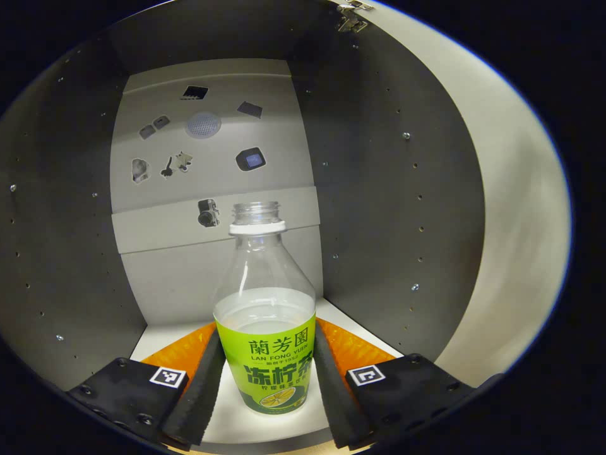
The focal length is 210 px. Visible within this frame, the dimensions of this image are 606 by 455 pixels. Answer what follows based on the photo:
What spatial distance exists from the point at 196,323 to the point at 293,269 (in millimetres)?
306

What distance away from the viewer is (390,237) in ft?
0.687

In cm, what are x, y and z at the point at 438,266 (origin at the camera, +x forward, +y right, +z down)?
(15.0, 12.5, 3.9)

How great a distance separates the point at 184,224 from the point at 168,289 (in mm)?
134

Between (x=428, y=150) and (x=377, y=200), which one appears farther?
(x=377, y=200)

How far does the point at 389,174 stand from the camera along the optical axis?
0.192 metres

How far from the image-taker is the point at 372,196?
0.746ft

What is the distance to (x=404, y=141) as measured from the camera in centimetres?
15.9

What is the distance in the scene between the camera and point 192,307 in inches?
11.45

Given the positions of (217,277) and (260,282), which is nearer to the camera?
(260,282)

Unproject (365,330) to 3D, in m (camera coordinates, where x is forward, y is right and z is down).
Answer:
(0.255, 0.101, 0.171)

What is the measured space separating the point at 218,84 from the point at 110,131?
9.05 inches

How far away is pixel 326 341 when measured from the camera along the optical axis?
0.107 meters

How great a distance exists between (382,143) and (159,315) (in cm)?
45.3

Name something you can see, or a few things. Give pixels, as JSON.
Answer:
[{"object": "clear ribbed-neck bottle", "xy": [264, 316]}]

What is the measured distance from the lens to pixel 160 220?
260 millimetres

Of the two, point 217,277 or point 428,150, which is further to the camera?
point 217,277

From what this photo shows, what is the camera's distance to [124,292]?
0.213 meters
